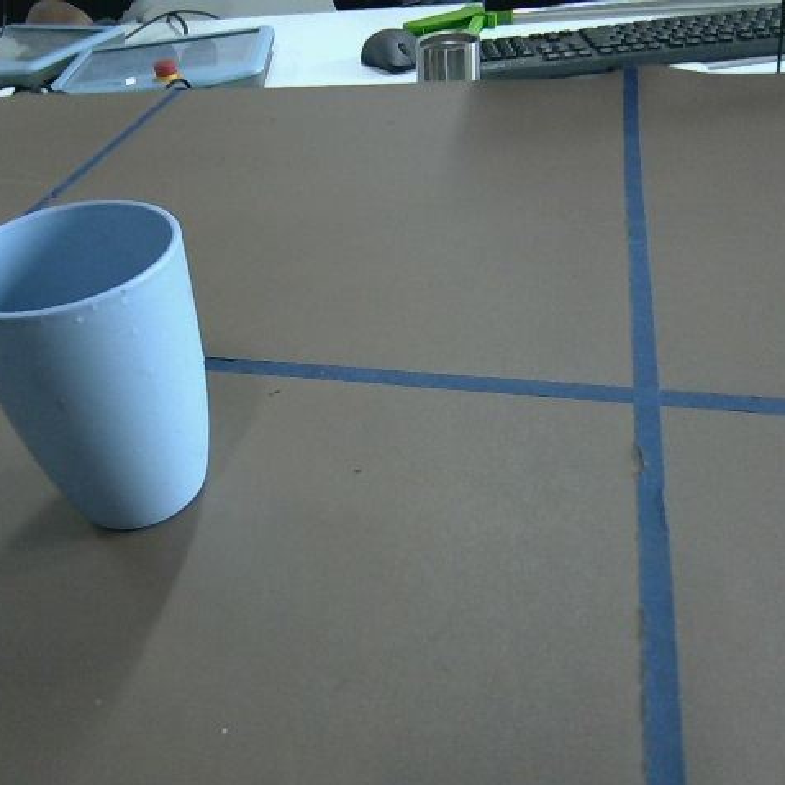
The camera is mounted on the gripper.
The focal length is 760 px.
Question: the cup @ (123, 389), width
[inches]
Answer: I'd say 2.8 in.

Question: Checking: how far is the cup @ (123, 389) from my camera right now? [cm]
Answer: Depth: 24.0 cm.

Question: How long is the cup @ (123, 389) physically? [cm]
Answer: 12.0 cm, roughly.

